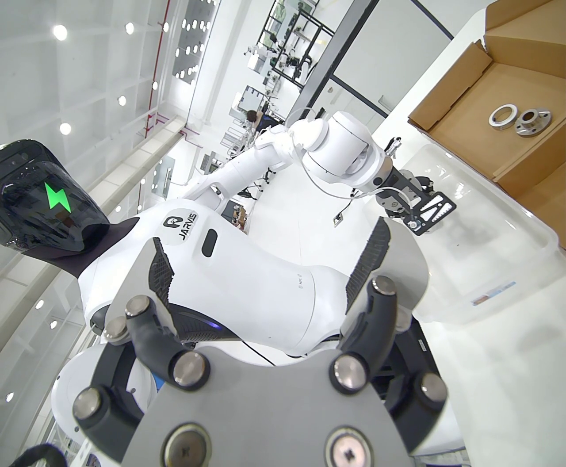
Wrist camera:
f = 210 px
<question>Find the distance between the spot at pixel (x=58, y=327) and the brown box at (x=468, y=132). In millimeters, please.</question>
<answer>Close to 5752 millimeters.</answer>
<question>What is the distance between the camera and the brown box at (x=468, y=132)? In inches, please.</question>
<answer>It's roughly 17.0 inches from the lens.</answer>
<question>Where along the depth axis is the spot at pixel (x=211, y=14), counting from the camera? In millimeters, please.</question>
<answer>Looks like 3812 millimeters.</answer>
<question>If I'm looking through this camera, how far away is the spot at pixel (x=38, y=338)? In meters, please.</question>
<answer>I'd estimate 3.292 meters.</answer>
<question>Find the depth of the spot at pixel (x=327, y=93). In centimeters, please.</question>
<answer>Close to 84.2 centimeters.</answer>
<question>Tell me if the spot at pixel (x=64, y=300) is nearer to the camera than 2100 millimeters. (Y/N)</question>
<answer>N</answer>
